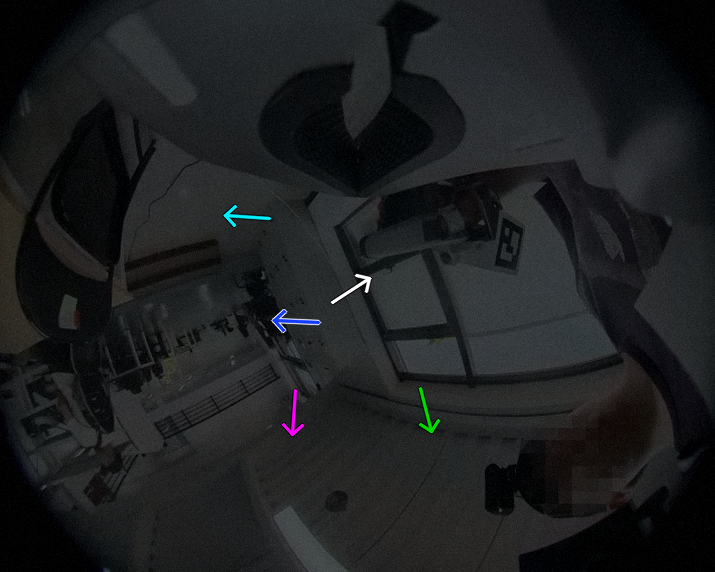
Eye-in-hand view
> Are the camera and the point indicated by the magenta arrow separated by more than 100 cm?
yes
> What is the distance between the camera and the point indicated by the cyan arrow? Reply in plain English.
The depth of the point indicated by the cyan arrow is 131 cm.
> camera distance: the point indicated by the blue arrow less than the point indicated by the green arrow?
no
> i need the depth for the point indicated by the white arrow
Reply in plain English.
The z-distance from the camera to the point indicated by the white arrow is 194 cm.
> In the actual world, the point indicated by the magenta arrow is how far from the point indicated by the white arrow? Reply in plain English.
As the crow flies, the point indicated by the magenta arrow to the point indicated by the white arrow is 246 cm.
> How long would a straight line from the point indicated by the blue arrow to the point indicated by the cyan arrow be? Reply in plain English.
Going straight from the point indicated by the blue arrow to the point indicated by the cyan arrow covers 166 cm.
